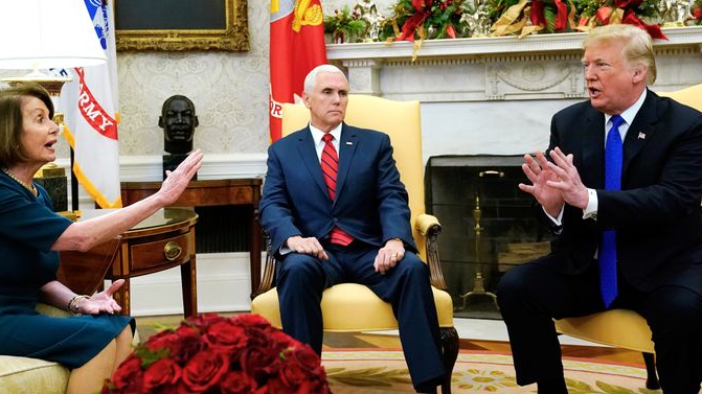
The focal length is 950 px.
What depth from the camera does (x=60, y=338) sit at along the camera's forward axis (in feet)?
8.67

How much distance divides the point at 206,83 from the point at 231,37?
0.32 meters

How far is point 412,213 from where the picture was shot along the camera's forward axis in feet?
13.2

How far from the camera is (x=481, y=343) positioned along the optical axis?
4.79 m

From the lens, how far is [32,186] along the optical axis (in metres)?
2.88

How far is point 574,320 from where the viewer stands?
3241mm

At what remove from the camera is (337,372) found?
4242 millimetres

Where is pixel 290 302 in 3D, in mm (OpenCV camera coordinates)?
(-216, 376, 3378)

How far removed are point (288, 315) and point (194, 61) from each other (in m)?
2.69

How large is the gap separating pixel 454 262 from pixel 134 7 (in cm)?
240

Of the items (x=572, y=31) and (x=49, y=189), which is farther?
(x=572, y=31)

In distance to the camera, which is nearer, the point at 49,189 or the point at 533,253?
the point at 49,189

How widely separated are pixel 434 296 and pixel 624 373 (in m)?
1.17

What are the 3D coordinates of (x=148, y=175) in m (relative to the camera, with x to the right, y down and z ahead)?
(-1.21, -0.13, 5.66)

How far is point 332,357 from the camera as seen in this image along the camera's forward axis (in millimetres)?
4562

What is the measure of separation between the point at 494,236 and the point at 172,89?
6.89 ft

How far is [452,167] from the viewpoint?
18.1 feet

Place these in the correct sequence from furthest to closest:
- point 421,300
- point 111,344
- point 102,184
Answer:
point 102,184 → point 421,300 → point 111,344

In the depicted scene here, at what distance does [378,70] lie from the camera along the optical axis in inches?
220

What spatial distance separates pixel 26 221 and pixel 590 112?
1.95 meters

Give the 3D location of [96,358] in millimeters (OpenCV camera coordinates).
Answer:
(-713, 455, 2655)

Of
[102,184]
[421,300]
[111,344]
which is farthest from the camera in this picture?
[102,184]

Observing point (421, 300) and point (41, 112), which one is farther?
point (421, 300)
